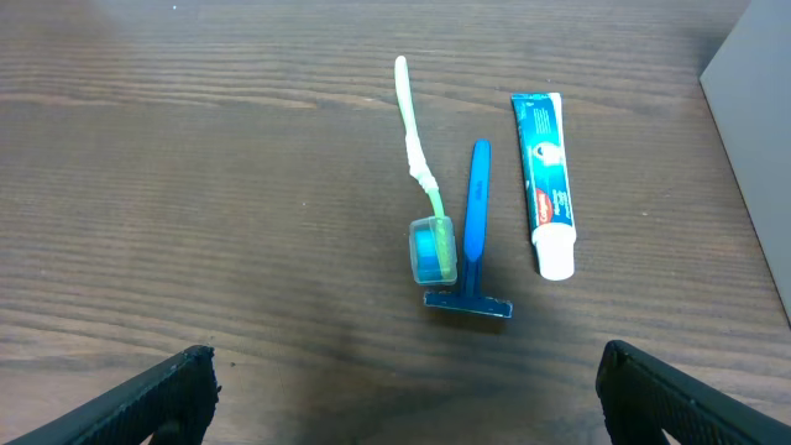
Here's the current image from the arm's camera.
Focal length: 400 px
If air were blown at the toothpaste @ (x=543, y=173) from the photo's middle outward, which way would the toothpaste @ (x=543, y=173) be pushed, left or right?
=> right
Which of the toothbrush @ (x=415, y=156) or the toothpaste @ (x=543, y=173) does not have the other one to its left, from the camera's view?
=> the toothbrush
